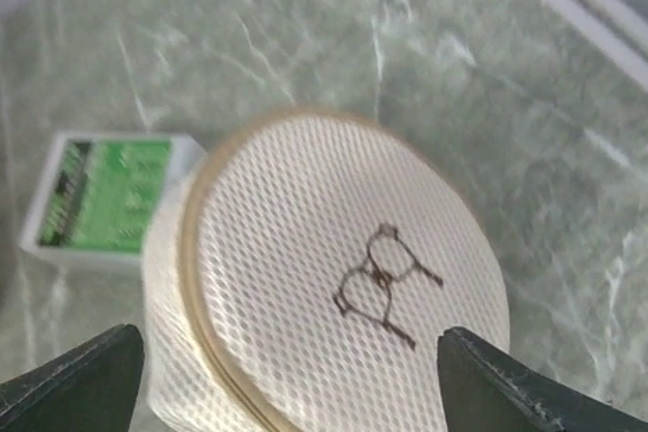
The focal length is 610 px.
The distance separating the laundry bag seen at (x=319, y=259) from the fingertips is 9.4 centimeters.
